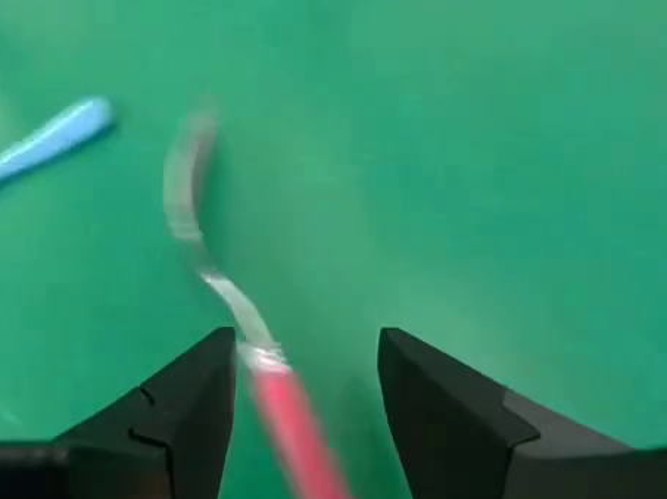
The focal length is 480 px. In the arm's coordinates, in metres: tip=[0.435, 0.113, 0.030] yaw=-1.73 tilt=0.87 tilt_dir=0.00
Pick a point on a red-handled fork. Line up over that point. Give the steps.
Red-handled fork: at (281, 405)
Going straight down, the gripper lands at: (324, 378)
Offset right in the picture ≈ -0.011 m
Offset up in the picture ≈ -0.007 m
Picture right, in the arm's axes = (cos(yaw), sin(yaw)) = (cos(-1.73), sin(-1.73)) = (-0.159, -0.987)
Picture up, in the arm's axes = (-sin(yaw), cos(yaw)) = (0.987, -0.159)
Move = offset right × picture right + offset up × picture up = -0.011 × (-0.159, -0.987) + (-0.007) × (0.987, -0.159) = (-0.005, 0.012) m
New position = tip + move = (0.435, 0.113) + (-0.005, 0.012) = (0.430, 0.125) m
Distance to move = √((-0.005)² + 0.012²) = 0.013 m
Lined up before moving (within 0.02 m)? 0.013 < 0.02, so yes
